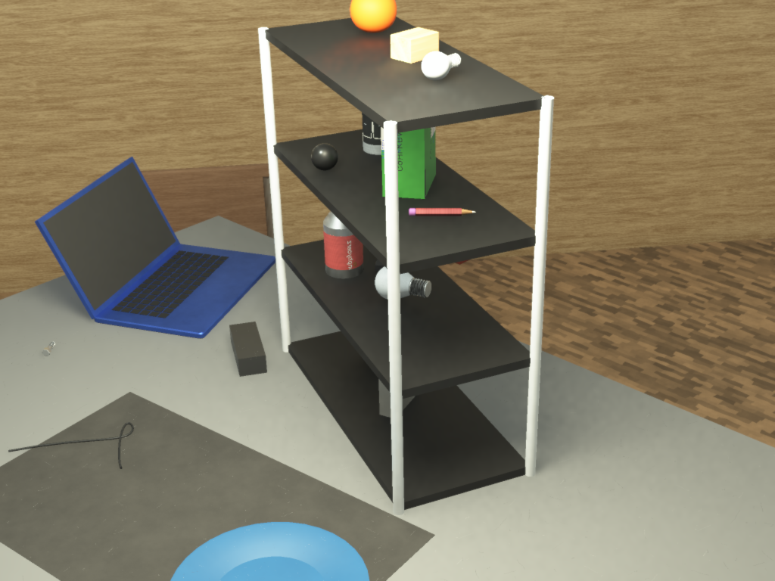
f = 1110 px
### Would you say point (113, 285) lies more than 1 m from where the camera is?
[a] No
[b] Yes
b

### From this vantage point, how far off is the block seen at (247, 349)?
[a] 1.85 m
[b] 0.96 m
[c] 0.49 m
a

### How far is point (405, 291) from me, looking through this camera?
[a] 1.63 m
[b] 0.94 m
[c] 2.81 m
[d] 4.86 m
a

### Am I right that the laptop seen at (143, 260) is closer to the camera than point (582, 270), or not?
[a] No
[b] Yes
b

